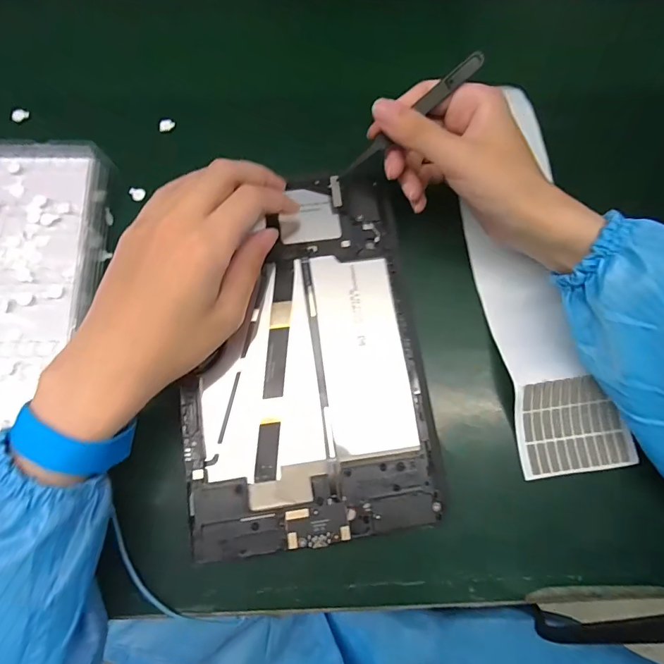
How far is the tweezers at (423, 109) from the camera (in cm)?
27.5
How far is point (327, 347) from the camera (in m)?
0.274
